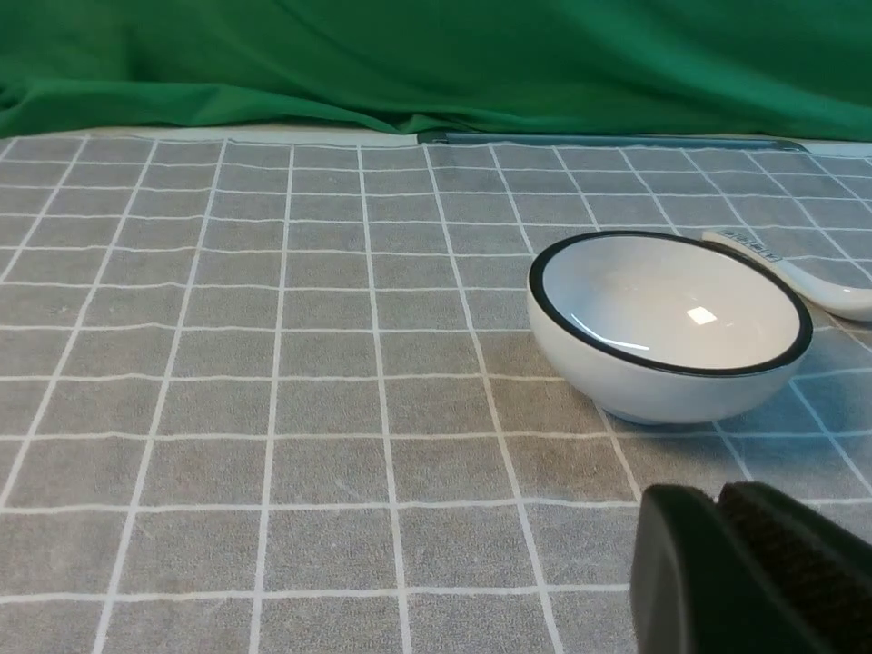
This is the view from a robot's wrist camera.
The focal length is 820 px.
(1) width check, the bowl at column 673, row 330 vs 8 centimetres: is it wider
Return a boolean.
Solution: true
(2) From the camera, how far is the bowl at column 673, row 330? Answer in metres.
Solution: 0.380 metres
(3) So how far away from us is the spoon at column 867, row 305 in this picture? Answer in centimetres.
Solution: 41.8 centimetres
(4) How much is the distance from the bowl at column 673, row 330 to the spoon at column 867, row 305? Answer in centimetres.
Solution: 11.8 centimetres
